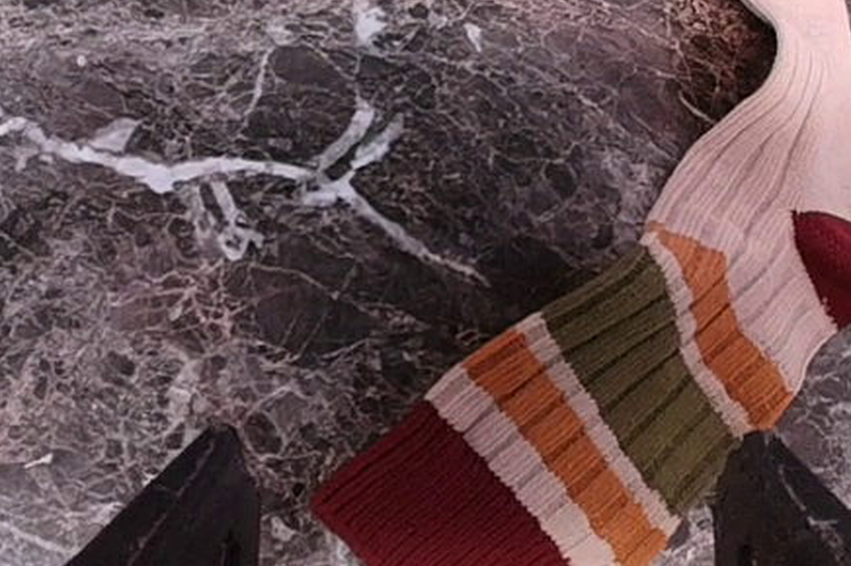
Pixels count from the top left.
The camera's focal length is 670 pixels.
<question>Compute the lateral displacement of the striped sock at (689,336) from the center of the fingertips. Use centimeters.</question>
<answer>5.9 centimeters right.</answer>
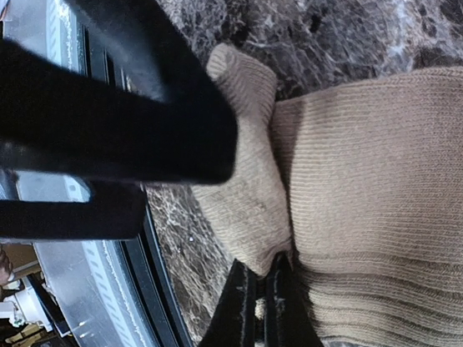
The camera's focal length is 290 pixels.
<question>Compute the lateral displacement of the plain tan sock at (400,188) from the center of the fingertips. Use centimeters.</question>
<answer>3.1 centimeters right.</answer>
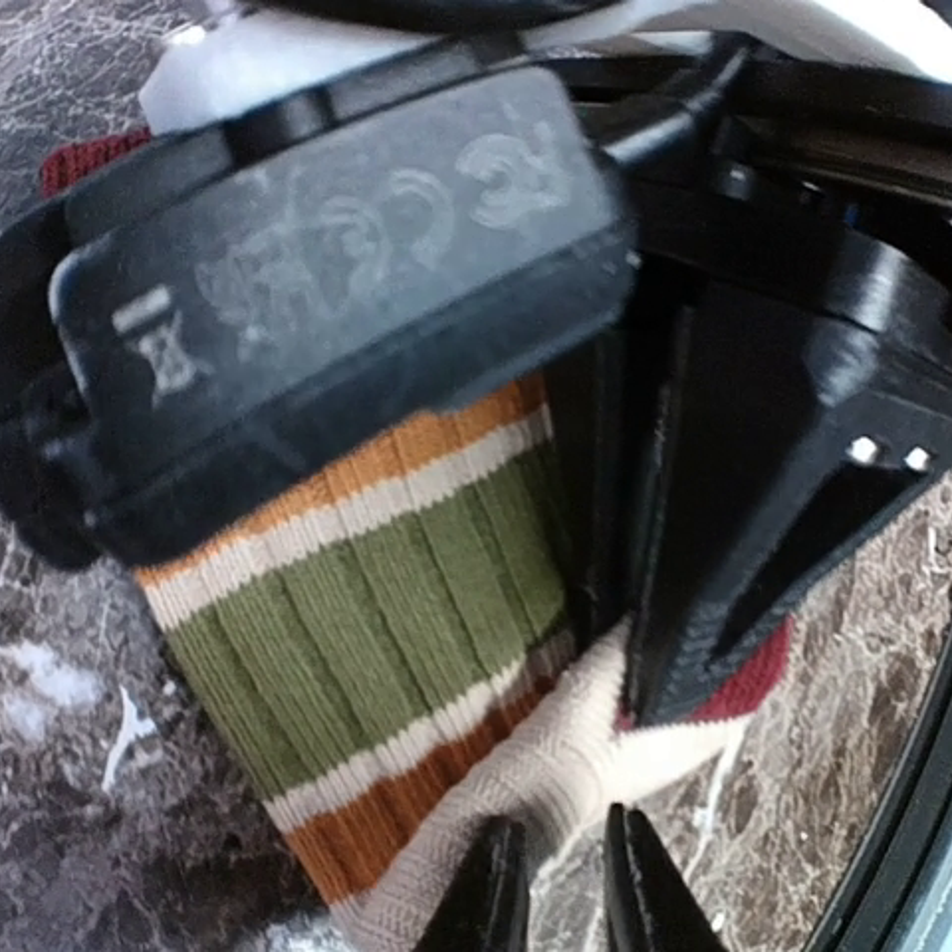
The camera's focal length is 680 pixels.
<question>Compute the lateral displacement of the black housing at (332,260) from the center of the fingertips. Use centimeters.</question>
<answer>1.5 centimeters left.</answer>
